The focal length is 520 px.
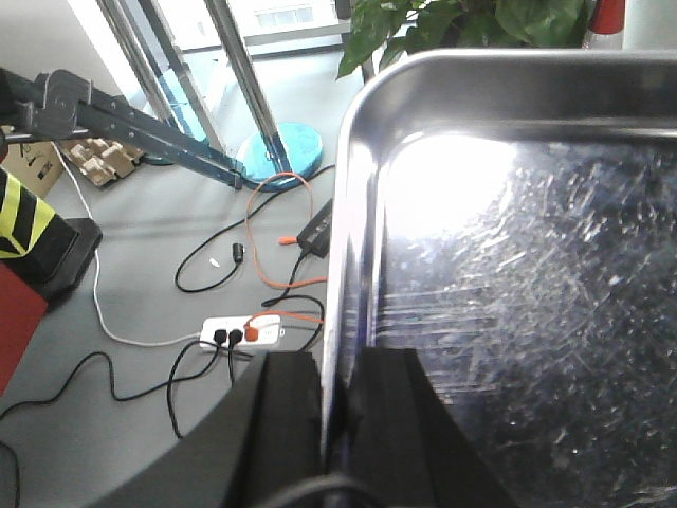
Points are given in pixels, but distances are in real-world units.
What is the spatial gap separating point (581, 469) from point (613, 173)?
108 millimetres

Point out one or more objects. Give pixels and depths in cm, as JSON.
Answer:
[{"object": "silver tray", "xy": [529, 275], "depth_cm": 17.5}]

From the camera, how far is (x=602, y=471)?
14.9 centimetres

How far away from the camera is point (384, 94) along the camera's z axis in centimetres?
19.7

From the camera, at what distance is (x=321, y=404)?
0.106 meters

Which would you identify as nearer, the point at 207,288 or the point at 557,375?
the point at 557,375

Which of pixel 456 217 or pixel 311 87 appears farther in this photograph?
pixel 311 87

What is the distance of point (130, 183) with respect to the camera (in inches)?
76.56

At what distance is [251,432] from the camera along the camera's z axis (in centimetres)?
8.8

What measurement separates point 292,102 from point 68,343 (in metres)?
1.204

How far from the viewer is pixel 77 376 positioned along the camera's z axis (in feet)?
4.611

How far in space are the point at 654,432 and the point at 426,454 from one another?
117 millimetres

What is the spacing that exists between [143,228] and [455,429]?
178.4 cm

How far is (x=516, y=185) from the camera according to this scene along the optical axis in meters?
0.198

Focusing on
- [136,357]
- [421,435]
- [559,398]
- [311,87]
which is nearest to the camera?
[421,435]

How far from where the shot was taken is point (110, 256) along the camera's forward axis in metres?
1.695

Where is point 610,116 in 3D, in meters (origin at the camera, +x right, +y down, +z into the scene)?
(0.109, -0.044, 0.202)

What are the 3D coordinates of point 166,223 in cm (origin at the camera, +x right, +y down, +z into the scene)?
(-53.0, -2.2, 174.7)
